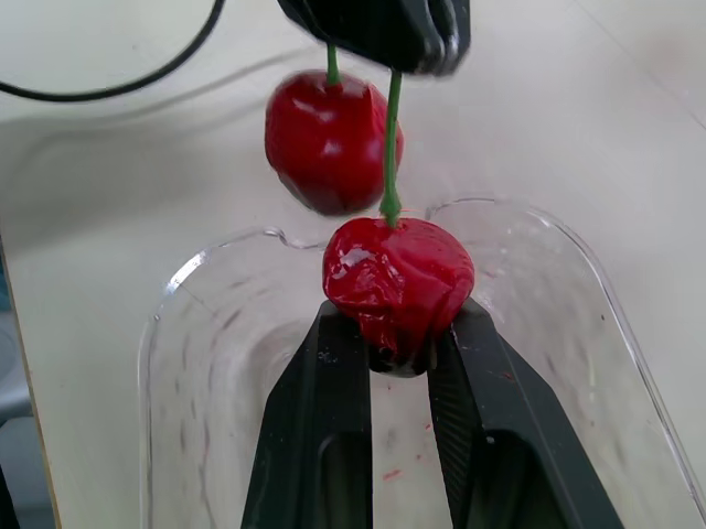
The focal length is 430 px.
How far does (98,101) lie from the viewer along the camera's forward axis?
260 millimetres

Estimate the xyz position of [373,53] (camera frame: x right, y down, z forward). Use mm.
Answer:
(3, -32, 65)

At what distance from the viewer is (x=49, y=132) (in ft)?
0.83

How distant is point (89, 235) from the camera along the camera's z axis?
226 millimetres

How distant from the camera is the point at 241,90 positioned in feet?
0.86

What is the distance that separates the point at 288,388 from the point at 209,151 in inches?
8.28

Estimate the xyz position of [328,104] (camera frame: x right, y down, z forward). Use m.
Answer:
(-0.005, -0.032, 0.087)

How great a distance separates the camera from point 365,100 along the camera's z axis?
9.0 centimetres

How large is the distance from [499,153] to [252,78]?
0.15 m

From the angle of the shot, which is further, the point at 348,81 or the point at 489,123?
the point at 489,123

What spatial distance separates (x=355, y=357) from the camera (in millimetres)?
69

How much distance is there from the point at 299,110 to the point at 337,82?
0.036ft

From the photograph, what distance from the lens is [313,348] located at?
71mm

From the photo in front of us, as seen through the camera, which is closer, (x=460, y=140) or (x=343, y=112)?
(x=343, y=112)

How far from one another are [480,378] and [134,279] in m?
0.20

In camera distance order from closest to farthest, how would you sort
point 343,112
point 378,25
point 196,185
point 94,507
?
point 378,25
point 343,112
point 94,507
point 196,185

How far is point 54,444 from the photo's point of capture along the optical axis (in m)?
0.19

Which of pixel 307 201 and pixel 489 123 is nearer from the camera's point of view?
pixel 307 201

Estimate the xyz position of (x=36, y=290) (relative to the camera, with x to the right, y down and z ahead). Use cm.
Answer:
(-15.6, 1.3, 21.5)

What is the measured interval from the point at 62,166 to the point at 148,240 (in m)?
0.07

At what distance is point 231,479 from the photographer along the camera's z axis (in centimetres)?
18.2

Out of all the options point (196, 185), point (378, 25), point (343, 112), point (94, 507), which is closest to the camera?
point (378, 25)

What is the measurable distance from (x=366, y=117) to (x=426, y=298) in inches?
1.56
